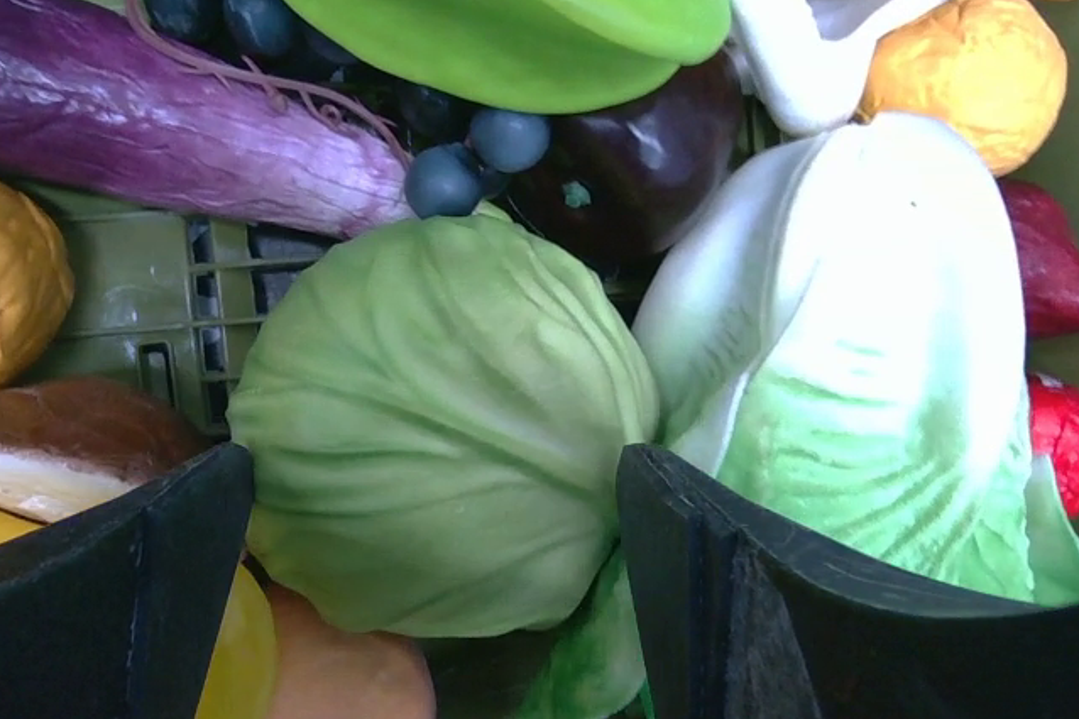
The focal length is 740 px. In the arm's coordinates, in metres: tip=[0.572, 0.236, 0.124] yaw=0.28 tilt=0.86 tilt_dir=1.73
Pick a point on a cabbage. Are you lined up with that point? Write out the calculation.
Cabbage: pixel (438, 406)
Going straight down, the gripper lands at: (432, 455)
Gap right in the image ≈ 0.000 m
Gap up in the image ≈ 0.011 m
Image right, in the arm's axes = (cos(yaw), sin(yaw)) = (cos(0.28), sin(0.28)) = (0.961, 0.276)
Image up, in the arm's axes = (-sin(yaw), cos(yaw)) = (-0.276, 0.961)
Move = gap right × image right + gap up × image up = 0.000 × (0.961, 0.276) + 0.011 × (-0.276, 0.961) = (-0.003, 0.011) m
Target = tip + move = (0.572, 0.236) + (-0.003, 0.011) = (0.569, 0.247) m
Distance to move = √((-0.003)² + 0.011²) = 0.011 m
Lined up (within 0.02 m)? 0.011 < 0.02, so yes
